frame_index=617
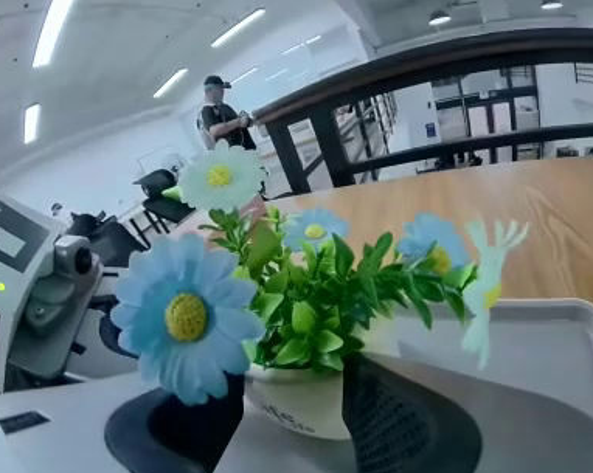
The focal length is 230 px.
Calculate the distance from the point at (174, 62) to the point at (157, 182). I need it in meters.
approx. 5.42 m
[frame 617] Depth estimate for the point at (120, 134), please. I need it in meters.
approx. 4.76 m
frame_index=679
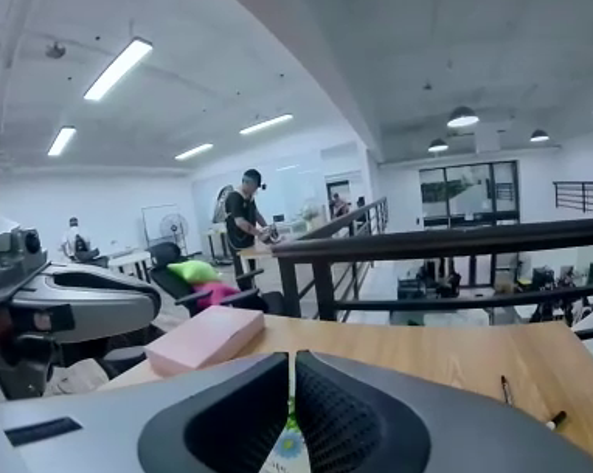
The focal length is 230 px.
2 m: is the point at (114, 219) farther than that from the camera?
yep
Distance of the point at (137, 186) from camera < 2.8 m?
nope
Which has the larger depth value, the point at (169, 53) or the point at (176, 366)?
the point at (169, 53)
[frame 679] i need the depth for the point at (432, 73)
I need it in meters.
approx. 3.69 m
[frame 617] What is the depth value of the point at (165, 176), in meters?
approx. 1.47 m
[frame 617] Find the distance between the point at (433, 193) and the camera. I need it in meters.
approx. 0.39 m
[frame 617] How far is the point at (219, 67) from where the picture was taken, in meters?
approx. 4.73 m
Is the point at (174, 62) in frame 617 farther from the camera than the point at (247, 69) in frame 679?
yep
